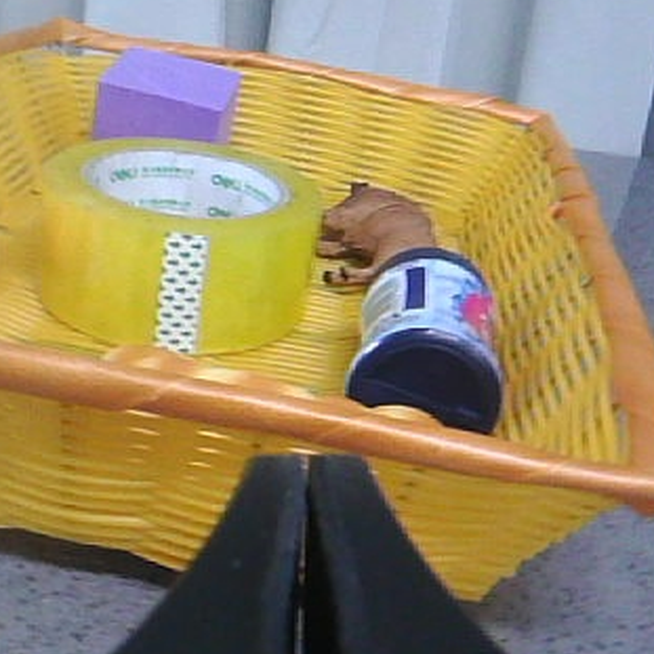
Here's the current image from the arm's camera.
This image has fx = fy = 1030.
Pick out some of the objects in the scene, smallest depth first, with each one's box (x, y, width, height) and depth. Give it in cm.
1. dark blue can: [347, 248, 156, 185]; 31.4 cm
2. yellow tape roll: [40, 139, 282, 214]; 35.0 cm
3. brown toy animal: [318, 183, 119, 103]; 46.6 cm
4. purple block: [93, 48, 147, 95]; 47.7 cm

